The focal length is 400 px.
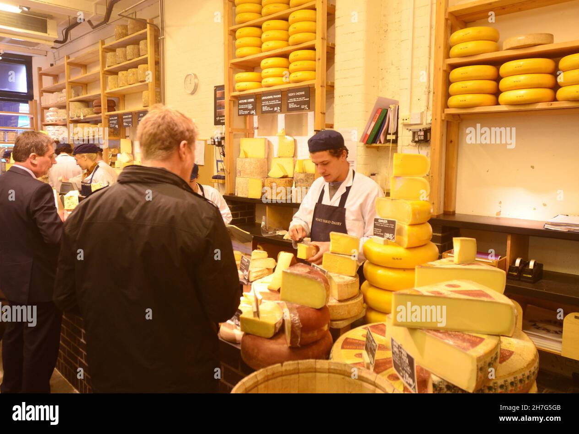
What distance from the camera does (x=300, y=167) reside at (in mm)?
4263

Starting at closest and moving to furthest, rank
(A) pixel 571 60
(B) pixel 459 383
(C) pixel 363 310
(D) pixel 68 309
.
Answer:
(B) pixel 459 383
(D) pixel 68 309
(C) pixel 363 310
(A) pixel 571 60

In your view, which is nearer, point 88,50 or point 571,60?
point 571,60

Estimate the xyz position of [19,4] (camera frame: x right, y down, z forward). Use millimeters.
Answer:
(-4223, -3324, 6203)

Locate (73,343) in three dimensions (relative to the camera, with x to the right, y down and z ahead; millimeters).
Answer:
(-1573, 919, 2885)

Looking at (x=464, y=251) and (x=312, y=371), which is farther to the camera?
(x=464, y=251)

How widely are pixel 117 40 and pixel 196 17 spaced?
6.16 ft

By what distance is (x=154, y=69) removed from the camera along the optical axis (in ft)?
20.2

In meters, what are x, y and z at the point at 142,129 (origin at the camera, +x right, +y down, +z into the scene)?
(-0.52, -0.31, 1.41)

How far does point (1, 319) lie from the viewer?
71.5 inches

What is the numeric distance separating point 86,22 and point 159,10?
294 centimetres

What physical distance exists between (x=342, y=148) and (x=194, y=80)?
3771 mm

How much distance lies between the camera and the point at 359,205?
9.14 ft

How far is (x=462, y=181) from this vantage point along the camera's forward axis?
351cm

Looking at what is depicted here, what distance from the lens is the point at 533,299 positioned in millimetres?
3039

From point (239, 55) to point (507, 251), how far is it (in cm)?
353

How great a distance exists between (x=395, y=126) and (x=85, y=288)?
2.96m

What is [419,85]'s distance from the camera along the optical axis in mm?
3472

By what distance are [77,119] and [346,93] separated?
670 cm

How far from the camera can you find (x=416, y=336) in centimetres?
106

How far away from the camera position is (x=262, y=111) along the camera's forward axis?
15.1 ft

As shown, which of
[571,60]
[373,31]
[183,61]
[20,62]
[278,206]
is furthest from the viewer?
[20,62]

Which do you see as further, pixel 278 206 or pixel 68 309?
pixel 278 206
